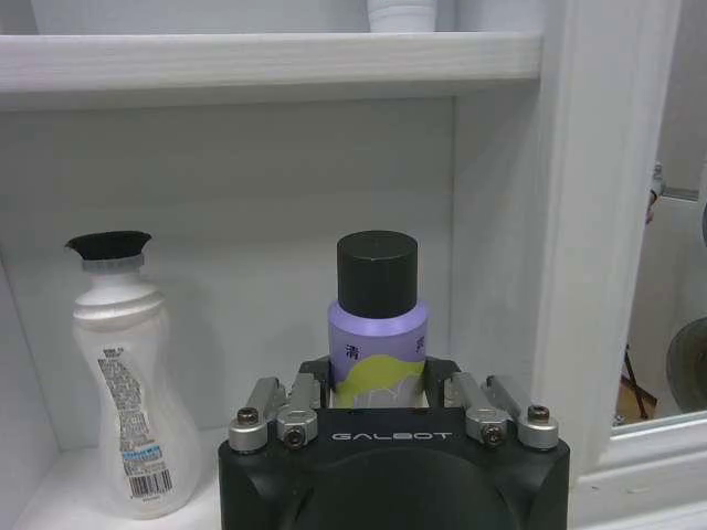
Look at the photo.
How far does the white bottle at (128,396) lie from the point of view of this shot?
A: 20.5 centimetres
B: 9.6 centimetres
A
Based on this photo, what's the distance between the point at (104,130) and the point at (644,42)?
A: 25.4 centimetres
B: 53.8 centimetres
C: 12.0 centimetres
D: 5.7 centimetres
A
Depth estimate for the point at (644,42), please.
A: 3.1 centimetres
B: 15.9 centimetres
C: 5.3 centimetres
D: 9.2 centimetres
B
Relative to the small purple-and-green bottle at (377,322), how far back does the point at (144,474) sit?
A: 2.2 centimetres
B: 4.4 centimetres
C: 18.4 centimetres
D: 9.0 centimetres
B
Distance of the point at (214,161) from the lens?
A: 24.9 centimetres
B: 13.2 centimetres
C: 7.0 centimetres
A
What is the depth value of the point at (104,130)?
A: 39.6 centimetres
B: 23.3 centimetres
B
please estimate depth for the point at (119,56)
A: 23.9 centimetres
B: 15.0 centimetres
B
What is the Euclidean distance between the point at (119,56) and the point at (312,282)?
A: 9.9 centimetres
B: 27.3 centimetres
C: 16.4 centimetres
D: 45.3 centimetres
C
